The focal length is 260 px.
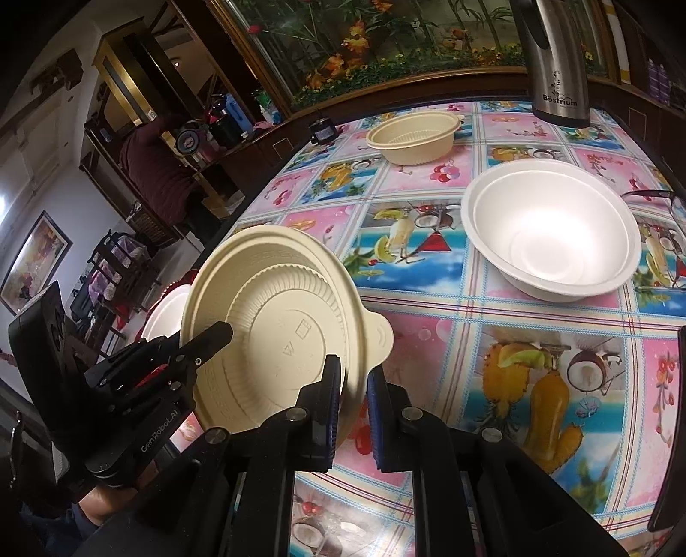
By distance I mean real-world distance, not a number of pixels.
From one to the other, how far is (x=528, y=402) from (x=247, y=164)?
181.5 cm

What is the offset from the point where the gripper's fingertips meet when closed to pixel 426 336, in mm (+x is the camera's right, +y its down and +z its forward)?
(56, -5, 62)

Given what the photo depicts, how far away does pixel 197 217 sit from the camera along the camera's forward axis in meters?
1.398

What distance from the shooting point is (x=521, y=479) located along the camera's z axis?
0.156 feet

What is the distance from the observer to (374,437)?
76mm

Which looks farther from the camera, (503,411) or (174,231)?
(174,231)

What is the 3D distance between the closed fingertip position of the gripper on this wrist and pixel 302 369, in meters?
0.056

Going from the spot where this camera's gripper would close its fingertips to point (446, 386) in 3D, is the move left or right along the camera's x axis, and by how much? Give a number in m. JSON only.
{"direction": "right", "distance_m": 0.064}

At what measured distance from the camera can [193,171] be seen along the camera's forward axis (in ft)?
5.476

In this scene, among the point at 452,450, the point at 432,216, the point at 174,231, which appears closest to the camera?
the point at 452,450

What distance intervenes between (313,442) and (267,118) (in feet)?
5.670

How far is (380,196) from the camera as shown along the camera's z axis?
32.5cm

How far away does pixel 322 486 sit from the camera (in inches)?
5.83

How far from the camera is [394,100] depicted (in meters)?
1.012

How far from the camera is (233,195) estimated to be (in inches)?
77.99

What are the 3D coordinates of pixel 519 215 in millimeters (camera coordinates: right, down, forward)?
(157, -74, 200)

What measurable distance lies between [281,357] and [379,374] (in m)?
0.098

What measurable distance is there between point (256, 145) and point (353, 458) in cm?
165.4

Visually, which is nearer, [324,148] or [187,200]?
[324,148]

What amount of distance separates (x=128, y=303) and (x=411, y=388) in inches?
141.11

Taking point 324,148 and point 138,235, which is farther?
point 138,235

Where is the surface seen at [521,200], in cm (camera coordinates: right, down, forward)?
(15.6, -8.6, 19.3)

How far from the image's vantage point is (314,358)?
169mm

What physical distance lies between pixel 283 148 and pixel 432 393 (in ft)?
5.376

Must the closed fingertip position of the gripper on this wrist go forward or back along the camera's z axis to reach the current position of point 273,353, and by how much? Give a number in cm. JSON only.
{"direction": "forward", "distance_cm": 5.4}

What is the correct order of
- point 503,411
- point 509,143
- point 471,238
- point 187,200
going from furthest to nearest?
point 187,200, point 509,143, point 471,238, point 503,411

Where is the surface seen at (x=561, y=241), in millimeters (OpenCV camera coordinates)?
(190, -48, 178)
